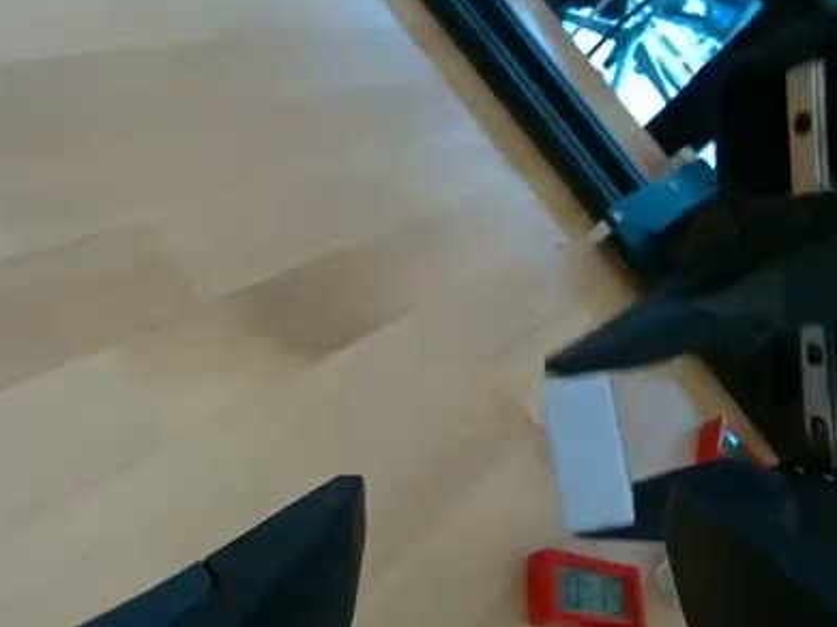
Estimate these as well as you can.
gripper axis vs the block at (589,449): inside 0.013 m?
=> No.
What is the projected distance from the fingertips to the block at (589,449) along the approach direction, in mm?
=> 49
